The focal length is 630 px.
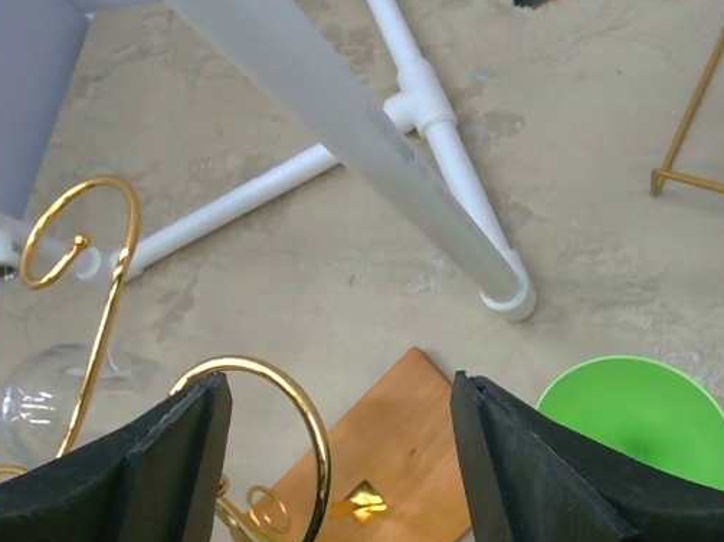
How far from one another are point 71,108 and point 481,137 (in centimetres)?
54.2

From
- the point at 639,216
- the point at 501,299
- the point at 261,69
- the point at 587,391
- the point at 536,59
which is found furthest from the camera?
the point at 536,59

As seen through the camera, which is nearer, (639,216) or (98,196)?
(639,216)

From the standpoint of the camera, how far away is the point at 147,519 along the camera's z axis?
8.3 cm

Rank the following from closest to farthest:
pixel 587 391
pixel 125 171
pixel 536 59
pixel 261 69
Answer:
pixel 261 69
pixel 587 391
pixel 536 59
pixel 125 171

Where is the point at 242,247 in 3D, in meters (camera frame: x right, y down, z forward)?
(-0.114, -0.022, 0.595)

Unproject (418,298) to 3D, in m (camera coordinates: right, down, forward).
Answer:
(0.045, 0.022, 0.504)

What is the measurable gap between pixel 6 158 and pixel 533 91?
627 millimetres

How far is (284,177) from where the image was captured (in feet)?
1.848

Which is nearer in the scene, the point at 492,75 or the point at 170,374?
the point at 492,75

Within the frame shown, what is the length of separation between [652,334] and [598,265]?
0.061m

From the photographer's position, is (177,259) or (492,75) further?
(177,259)

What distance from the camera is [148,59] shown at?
0.738m

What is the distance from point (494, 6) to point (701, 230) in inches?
10.52

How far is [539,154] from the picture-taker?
1.622 feet

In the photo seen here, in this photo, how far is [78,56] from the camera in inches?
32.19

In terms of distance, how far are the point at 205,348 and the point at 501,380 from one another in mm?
275

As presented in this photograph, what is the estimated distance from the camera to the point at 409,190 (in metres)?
0.261

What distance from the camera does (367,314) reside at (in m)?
0.519

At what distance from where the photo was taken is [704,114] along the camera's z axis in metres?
0.450

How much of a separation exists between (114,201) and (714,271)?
1.918 ft

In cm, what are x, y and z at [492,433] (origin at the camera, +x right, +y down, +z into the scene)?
(2.2, 2.8, 10.9)

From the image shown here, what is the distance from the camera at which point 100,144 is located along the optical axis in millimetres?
732
